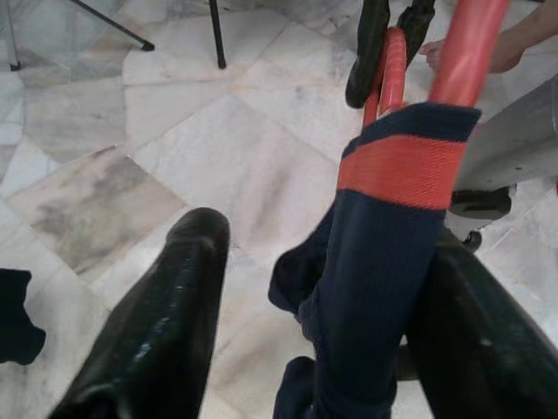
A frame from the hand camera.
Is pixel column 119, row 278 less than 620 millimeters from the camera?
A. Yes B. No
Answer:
B.
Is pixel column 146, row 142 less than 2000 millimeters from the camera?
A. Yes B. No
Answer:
A.
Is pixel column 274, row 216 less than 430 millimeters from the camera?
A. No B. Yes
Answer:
A.
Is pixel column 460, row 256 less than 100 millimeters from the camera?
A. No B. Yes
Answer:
B.
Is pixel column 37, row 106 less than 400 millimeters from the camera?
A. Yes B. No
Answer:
B.
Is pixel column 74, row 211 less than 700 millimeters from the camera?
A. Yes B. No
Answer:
B.
